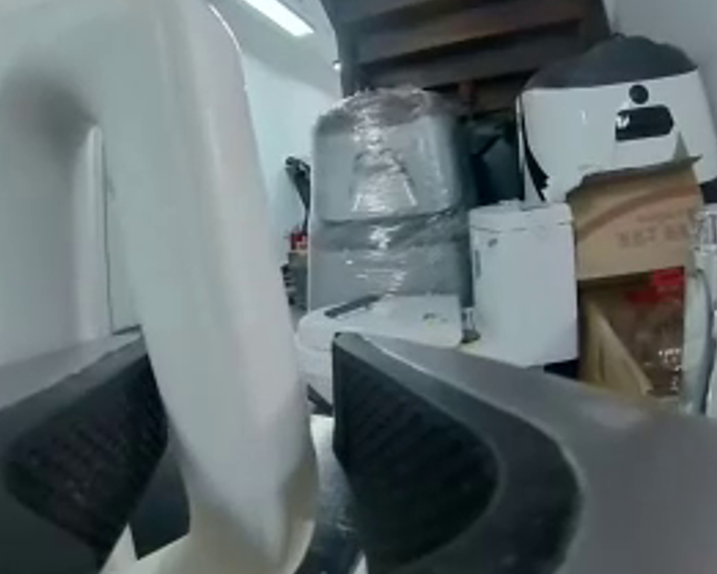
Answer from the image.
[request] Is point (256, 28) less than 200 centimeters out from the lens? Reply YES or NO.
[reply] NO
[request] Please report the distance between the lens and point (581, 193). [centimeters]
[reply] 90.7 centimeters, roughly.
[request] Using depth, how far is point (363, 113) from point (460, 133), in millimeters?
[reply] I'd say 352 millimeters.
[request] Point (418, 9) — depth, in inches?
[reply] Its depth is about 70.0 inches.
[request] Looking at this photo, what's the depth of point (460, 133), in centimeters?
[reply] Maybe 141.7 centimeters.
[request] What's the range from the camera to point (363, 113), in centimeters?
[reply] The camera is 133.1 centimeters from point (363, 113).
